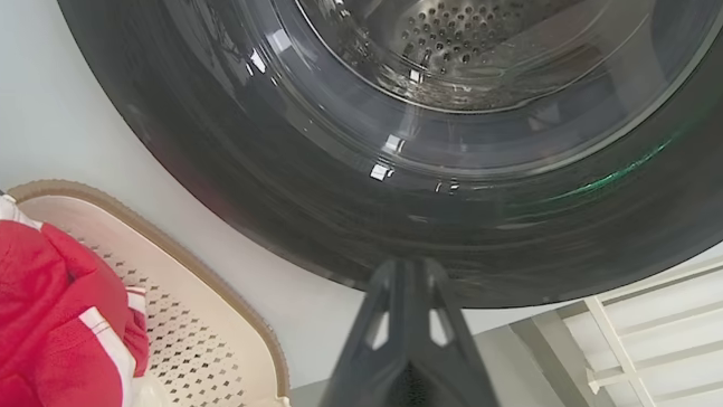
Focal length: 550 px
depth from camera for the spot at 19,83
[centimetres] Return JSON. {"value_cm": 43.9}
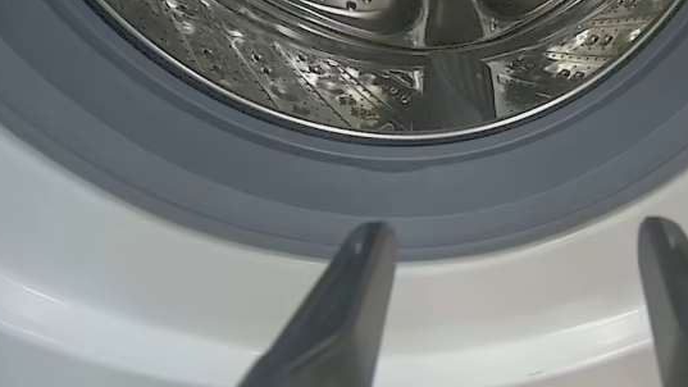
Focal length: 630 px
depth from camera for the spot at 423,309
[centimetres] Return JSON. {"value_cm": 33.2}
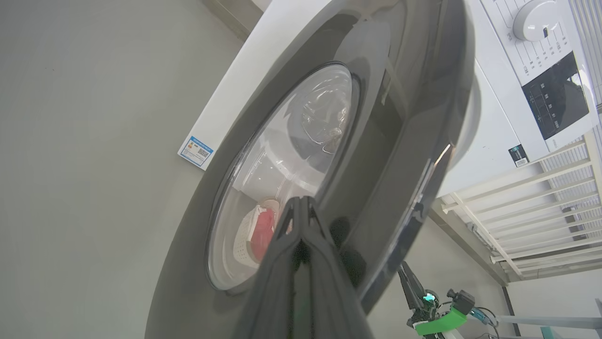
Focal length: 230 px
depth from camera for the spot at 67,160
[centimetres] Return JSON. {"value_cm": 55.8}
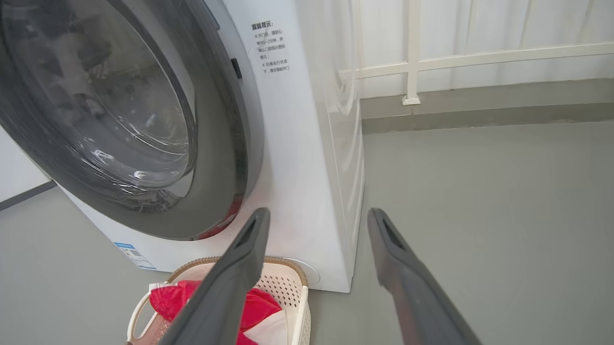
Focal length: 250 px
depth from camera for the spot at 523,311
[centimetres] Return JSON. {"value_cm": 42.5}
